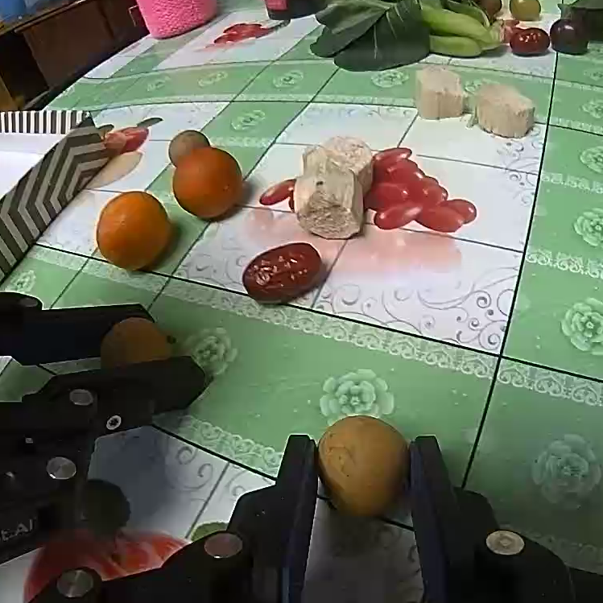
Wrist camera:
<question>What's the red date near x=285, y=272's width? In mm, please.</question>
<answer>Around 20 mm.</answer>
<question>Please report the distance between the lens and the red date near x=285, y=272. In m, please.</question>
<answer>Around 0.169 m.</answer>
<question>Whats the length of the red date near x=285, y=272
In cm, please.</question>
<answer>Around 2.8 cm.</answer>
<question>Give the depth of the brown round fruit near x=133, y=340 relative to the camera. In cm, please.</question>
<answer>Around 15.1 cm.</answer>
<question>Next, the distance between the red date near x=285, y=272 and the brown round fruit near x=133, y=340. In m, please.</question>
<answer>Around 0.057 m.</answer>
